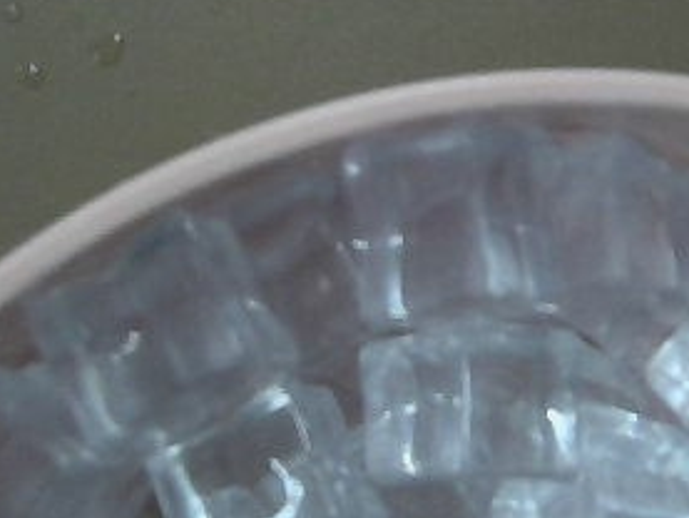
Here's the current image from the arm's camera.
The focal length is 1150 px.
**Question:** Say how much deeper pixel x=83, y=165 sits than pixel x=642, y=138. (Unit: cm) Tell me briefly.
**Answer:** Behind pixel x=642, y=138, at a greater camera distance, sits pixel x=83, y=165, by 8 cm.

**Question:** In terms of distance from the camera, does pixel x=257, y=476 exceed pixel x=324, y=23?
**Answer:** nope

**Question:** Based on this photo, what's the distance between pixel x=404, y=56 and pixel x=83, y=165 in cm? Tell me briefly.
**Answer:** The distance separating pixel x=404, y=56 and pixel x=83, y=165 is roughly 6 cm.

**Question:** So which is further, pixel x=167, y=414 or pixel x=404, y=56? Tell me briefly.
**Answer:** Of pixel x=167, y=414 and pixel x=404, y=56, the more distant from the viewpoint is pixel x=404, y=56.

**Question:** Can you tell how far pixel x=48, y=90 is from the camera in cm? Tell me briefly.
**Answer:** The camera is separated from pixel x=48, y=90 by 21 cm.

